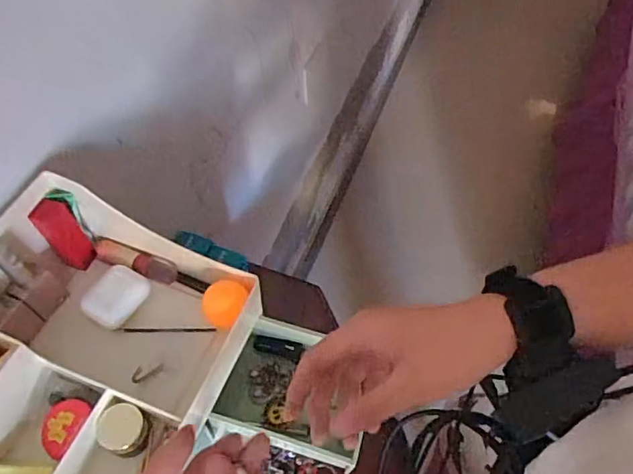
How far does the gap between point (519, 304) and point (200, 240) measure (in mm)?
451

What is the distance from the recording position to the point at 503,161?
223.2 cm

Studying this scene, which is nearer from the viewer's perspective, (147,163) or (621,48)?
(147,163)

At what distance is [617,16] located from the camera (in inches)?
72.43

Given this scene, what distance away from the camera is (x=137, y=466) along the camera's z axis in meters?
0.38

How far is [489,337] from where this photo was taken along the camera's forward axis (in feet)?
1.04

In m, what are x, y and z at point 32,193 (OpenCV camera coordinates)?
(-0.227, -0.035, 0.419)

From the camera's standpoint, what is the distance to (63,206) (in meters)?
0.43

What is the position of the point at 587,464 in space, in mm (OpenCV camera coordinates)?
(167, 140, 323)

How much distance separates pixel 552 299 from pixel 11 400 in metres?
0.38

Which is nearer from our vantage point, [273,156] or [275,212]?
[273,156]

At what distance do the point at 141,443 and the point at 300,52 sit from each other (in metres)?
0.73

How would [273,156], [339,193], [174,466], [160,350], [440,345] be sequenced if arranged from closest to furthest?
[174,466], [440,345], [160,350], [273,156], [339,193]

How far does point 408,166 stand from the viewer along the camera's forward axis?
205.0cm

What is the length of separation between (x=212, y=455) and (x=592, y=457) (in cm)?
23.3

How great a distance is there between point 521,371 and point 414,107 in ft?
5.87

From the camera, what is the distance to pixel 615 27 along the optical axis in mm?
1859

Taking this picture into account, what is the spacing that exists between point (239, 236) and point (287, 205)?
13.5cm

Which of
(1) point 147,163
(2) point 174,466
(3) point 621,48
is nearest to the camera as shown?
(2) point 174,466

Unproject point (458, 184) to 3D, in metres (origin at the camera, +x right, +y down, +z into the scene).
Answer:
(0.593, -0.219, 2.182)

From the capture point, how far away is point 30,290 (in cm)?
42.3

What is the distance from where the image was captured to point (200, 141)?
0.70 meters

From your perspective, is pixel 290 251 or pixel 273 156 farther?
pixel 290 251
